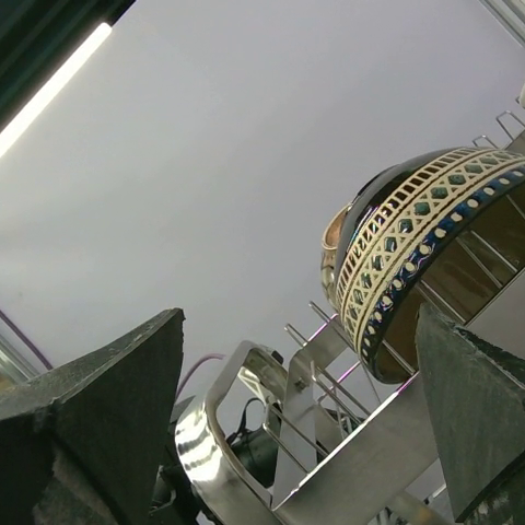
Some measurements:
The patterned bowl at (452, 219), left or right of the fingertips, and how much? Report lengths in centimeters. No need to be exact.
5 to the right
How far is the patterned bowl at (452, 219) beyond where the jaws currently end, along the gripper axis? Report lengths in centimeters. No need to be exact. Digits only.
3
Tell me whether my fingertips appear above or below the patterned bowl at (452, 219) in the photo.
below
